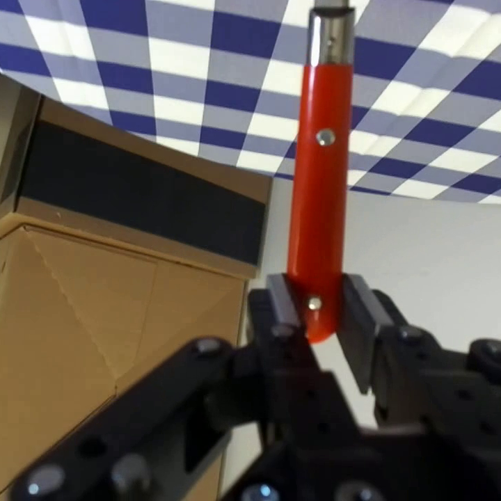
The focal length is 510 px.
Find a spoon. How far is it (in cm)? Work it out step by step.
Pixel: (320, 181)
Edge pixels: (293, 169), (347, 173)
Span in pixels = √((347 − 293)² + (173 − 169)²) = 54 px
True span ≈ 1.6 cm
Depth = focal length × true span / span in pixels = 510 × 1.6 / 54 = 15.1 cm
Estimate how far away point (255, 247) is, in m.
1.177
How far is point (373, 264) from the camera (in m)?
0.891
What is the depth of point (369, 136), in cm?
45.4
